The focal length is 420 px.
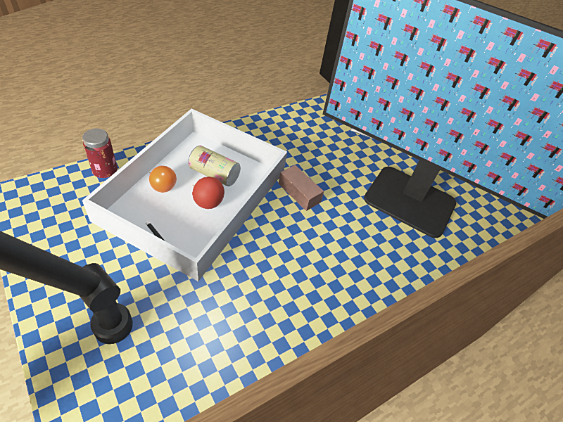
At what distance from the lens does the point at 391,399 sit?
4.624 ft

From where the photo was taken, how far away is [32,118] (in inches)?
81.10

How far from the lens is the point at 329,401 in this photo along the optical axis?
0.60 m

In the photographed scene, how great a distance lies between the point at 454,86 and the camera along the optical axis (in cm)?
87.1

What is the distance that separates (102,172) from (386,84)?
713 millimetres

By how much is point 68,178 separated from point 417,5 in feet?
2.91

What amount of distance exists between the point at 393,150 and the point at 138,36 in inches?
81.09

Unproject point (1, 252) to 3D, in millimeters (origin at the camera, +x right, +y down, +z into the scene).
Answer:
(-328, 49, 492)

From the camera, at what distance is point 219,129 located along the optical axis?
1145mm

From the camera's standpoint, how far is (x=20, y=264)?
0.52 metres

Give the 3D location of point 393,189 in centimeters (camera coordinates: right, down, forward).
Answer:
(30.5, -5.8, 114.2)

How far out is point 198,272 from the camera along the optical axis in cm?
88.1

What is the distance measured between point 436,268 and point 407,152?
288 mm

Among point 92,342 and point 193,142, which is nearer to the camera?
point 92,342

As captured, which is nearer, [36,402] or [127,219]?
[36,402]

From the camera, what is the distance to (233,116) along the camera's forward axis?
2.25 m
